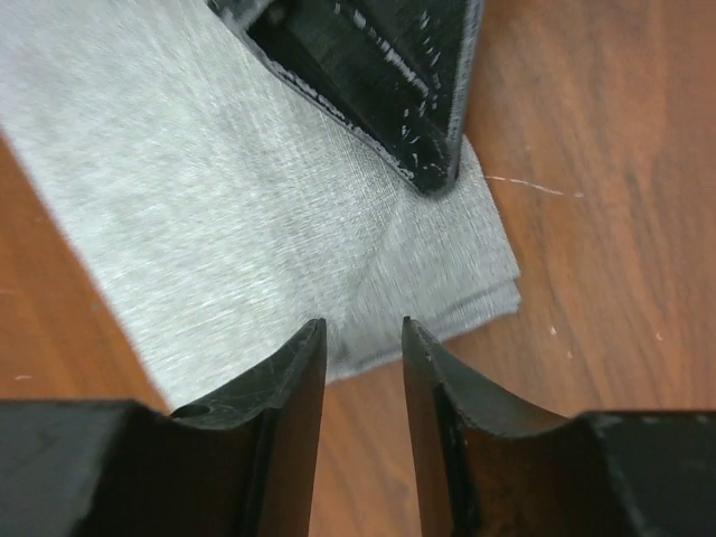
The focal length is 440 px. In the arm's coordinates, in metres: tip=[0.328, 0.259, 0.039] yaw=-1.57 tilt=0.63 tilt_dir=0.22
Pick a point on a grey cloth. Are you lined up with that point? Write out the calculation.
Grey cloth: pixel (227, 218)
Going straight down, the gripper lands at: (375, 302)
Offset right in the picture ≈ -0.060 m
Offset up in the picture ≈ 0.033 m
Picture right, in the arm's axes = (cos(yaw), sin(yaw)) = (cos(-1.57), sin(-1.57)) = (0.001, -1.000)
Picture up, in the arm's axes = (-sin(yaw), cos(yaw)) = (1.000, 0.001)
Move = offset right × picture right + offset up × picture up = -0.060 × (0.001, -1.000) + 0.033 × (1.000, 0.001) = (0.033, 0.060) m
New position = tip + move = (0.328, 0.259) + (0.033, 0.060) = (0.361, 0.319) m
Distance to move = √(0.033² + 0.060²) = 0.068 m
Lined up (within 0.02 m)? 0.068 ≥ 0.02, so no
